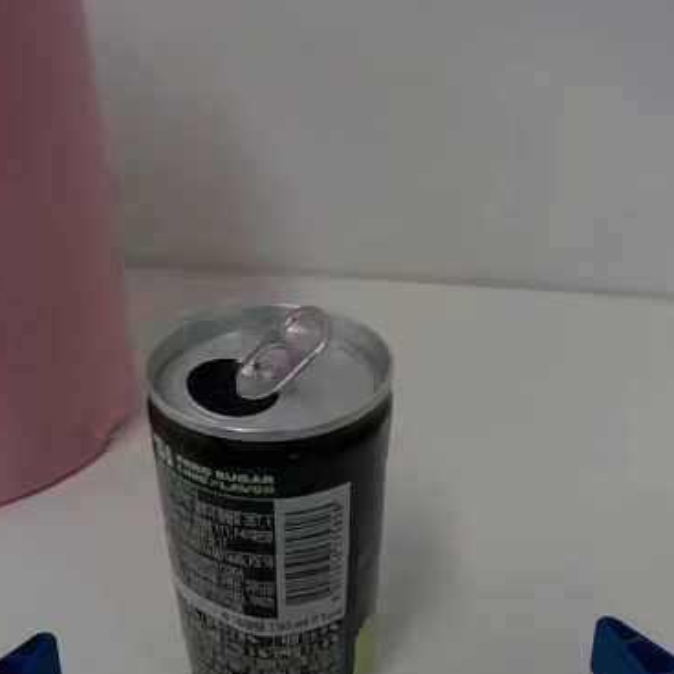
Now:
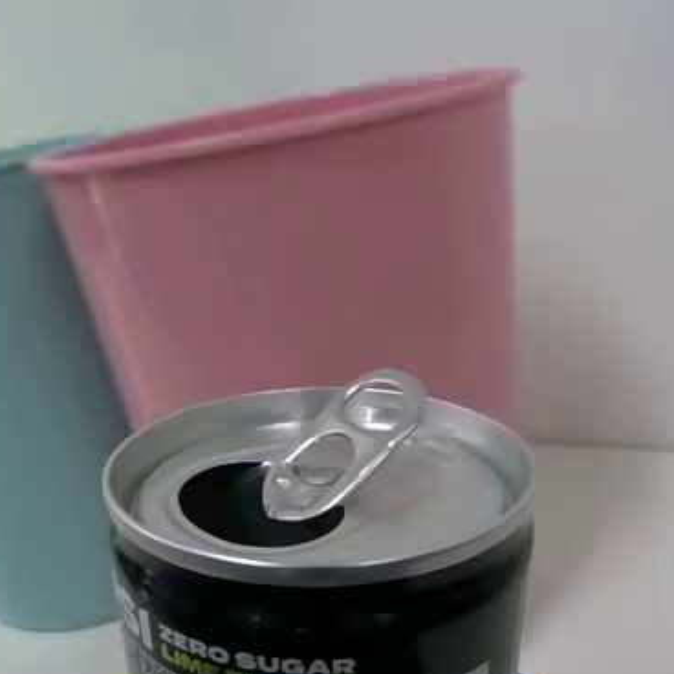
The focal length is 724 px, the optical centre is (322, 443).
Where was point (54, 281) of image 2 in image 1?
out of view
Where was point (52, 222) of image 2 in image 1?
out of view
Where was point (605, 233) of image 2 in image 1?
[237, 35]
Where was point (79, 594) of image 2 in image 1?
out of view
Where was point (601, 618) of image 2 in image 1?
hidden
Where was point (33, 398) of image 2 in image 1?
out of view
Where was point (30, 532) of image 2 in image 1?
out of view
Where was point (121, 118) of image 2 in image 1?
out of view
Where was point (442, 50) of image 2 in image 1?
out of view
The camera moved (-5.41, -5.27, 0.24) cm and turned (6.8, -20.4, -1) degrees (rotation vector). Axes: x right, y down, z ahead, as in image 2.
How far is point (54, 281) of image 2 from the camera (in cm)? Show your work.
In image 1: out of view, so can't triangulate
Depth by eye ≈ 30.5 cm
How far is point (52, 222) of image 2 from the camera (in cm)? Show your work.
In image 1: out of view, so can't triangulate
Depth by eye ≈ 29.7 cm
